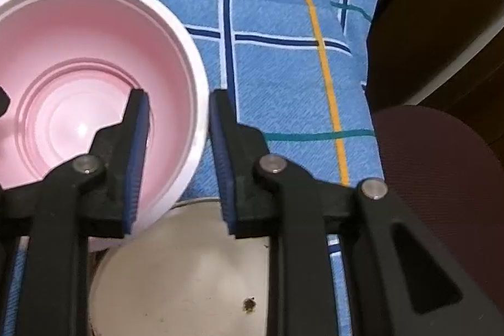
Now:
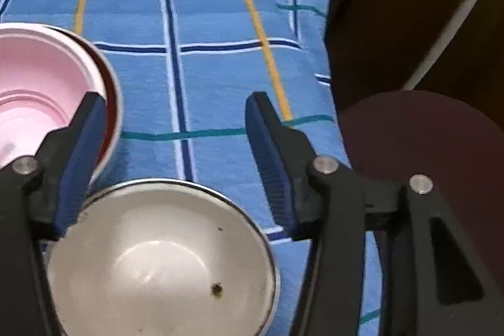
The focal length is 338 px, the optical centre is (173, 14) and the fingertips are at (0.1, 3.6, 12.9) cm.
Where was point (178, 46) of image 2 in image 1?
[233, 33]
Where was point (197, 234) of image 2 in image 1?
[240, 248]
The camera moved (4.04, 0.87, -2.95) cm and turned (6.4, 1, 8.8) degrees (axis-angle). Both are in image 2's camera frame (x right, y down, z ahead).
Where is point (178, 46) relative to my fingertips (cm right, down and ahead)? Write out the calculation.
Match in image 1: (233, 33)
Lens distortion: small
Corrected for the turn = (233, 33) rotated by (-6.4, -1, -8.8) degrees = (233, 62)
Disparity in x = 233 − 178 = 55 px
Pixels from centre = 233 − 173 = 60 px
Depth = (focal length × move right − pixels from centre × move ahead) ÷ disparity = (338 × 4.04 − 60 × (-2.95)) ÷ 55 = (1365.52 − (-177)) ÷ 55 = 1542.52 ÷ 55 = 28.0 cm
Right of the camera = (x − centre x) × depth ÷ focal length = (178 − 173) × 28.0 ÷ 338 = 0.4 cm
Down from the camera = (y − centre y) × depth ÷ focal length = (46 − 14) × 28.0 ÷ 338 = 2.7 cm
Offset = (right, down, depth) − fingertips = (0.4, 2.7, 28.0) − (0.1, 3.6, 12.9) = (0.3, -0.9, 15.1) cm
Would the fingertips close on that exact spot? no
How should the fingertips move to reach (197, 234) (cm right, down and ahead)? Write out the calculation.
Match in image 1: (240, 248)
Lens distortion: too large to triangulate
Depth by eye ≈ 16.4 cm
Right of the camera ≈ 1.4 cm
Down from the camera ≈ 12.7 cm
Offset = (right, down, depth) − fingertips = (1.4, 12.7, 16.4) − (0.1, 3.6, 12.9) = (1.3, 9.1, 3.5) cm
Would the fingertips close on that exact spot? no
